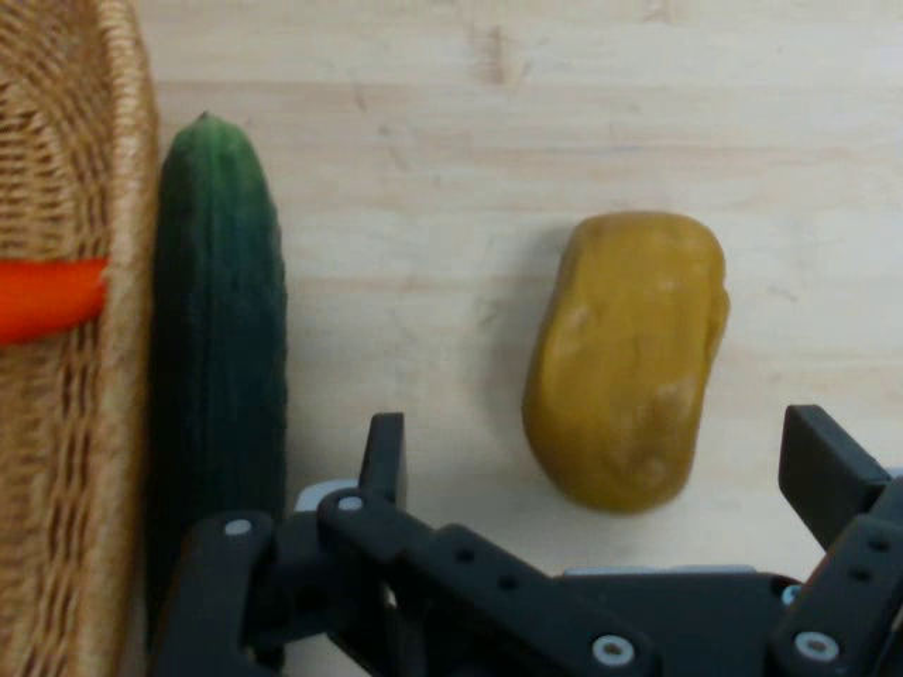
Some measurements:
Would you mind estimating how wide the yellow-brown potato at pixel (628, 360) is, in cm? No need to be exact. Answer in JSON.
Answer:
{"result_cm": 5}
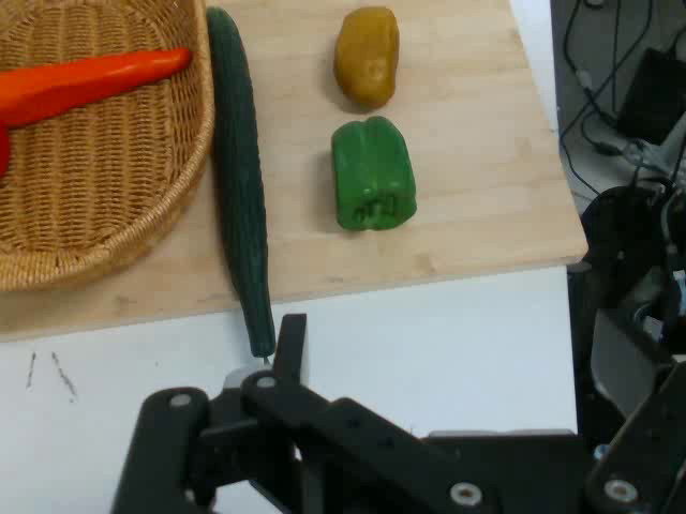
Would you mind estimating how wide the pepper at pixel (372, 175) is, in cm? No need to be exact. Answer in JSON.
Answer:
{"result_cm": 6}
